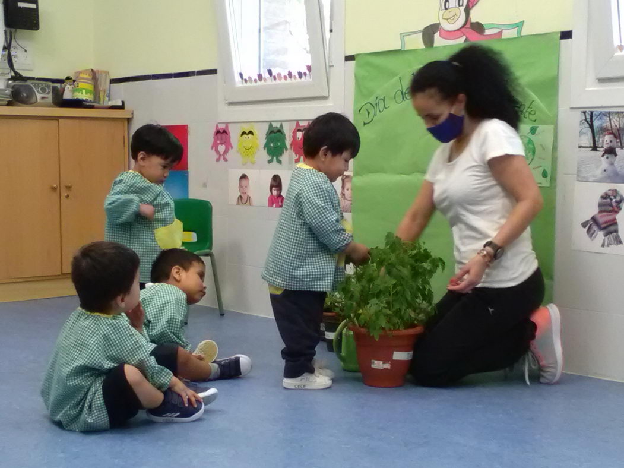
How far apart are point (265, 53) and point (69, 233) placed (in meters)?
1.63

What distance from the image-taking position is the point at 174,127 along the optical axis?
464 cm

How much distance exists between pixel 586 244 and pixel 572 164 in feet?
1.02

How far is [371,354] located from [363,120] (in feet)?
4.14

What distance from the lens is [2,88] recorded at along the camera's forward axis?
14.6 ft

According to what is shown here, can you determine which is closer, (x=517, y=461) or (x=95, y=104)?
(x=517, y=461)

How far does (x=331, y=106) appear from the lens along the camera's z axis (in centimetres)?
378

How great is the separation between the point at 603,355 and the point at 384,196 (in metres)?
1.16

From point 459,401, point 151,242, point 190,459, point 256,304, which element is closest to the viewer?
point 190,459

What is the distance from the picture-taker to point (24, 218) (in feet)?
14.8

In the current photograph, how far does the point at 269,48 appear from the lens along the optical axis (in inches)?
165

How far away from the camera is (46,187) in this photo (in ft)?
15.1

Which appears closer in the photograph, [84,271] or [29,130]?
[84,271]

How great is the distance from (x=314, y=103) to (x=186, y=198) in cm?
98

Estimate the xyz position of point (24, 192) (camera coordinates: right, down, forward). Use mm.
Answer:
(-1666, -242, 4516)

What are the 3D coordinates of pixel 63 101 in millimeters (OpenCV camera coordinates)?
(-1497, -795, 4695)

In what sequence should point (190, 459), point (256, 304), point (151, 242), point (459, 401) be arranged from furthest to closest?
1. point (256, 304)
2. point (151, 242)
3. point (459, 401)
4. point (190, 459)

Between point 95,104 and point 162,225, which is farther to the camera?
point 95,104

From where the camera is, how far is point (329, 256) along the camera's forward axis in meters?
2.82

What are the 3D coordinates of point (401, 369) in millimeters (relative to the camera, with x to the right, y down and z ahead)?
(322, 488, 2820)

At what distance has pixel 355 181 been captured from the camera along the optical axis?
3676 mm

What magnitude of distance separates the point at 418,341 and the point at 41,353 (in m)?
1.59

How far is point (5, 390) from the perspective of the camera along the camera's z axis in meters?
2.73
